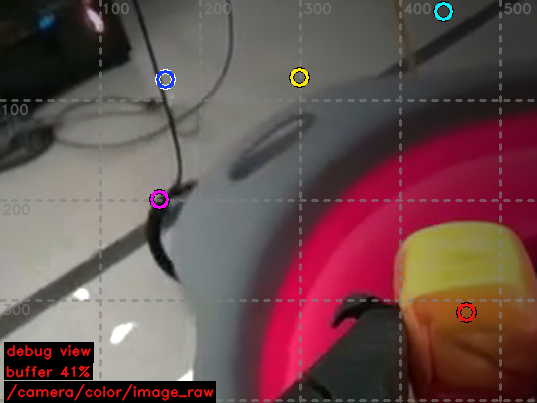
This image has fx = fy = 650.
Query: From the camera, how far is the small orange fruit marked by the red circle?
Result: about 0.3 ft
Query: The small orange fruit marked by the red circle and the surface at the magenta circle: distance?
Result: about 5.8 ft
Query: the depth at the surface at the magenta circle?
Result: about 6.0 ft
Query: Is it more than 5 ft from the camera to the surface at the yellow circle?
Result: yes
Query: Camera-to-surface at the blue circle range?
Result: about 7.7 ft
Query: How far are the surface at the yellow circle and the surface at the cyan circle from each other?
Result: about 2.1 ft
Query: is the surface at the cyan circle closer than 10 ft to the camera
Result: yes
